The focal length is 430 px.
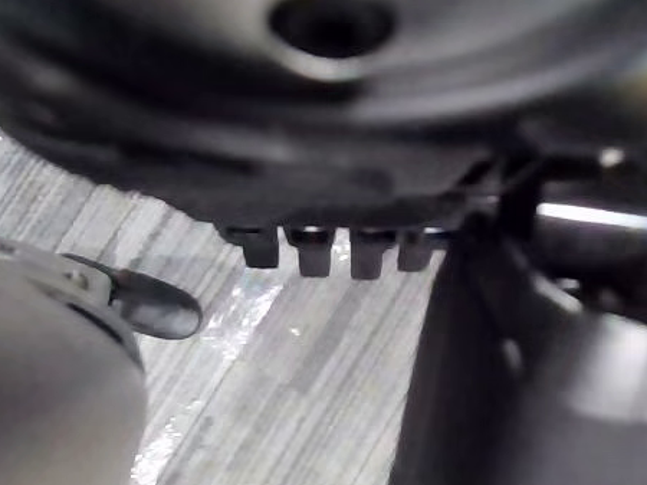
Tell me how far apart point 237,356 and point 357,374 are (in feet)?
0.601

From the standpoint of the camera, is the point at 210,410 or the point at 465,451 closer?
the point at 465,451

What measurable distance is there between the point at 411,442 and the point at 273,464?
2.084 ft

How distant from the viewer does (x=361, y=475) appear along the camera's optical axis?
650 millimetres

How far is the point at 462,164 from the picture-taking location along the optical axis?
5.4 centimetres

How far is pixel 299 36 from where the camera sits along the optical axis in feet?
0.158

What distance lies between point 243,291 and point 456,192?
56.4 cm

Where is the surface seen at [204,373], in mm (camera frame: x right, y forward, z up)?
(-166, 592, -184)

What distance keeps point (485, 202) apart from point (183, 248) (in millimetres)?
557

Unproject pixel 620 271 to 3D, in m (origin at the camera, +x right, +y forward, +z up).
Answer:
(0.034, 0.047, -0.003)

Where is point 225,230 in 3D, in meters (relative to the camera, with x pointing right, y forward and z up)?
(-0.020, 0.091, 0.002)

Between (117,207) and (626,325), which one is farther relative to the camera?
(117,207)

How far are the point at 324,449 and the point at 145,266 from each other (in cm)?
37.4

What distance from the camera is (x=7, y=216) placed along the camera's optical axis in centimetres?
54.9

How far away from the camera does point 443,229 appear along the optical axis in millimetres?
79

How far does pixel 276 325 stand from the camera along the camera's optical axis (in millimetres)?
611

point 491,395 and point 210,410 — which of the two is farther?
point 210,410

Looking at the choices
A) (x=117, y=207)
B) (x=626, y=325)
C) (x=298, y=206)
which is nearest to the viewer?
(x=626, y=325)

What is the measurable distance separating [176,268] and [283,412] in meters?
0.259

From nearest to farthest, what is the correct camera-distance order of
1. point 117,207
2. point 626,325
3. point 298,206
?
point 626,325, point 298,206, point 117,207

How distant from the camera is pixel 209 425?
59.4 centimetres

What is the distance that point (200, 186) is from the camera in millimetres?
63

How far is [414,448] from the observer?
62 millimetres
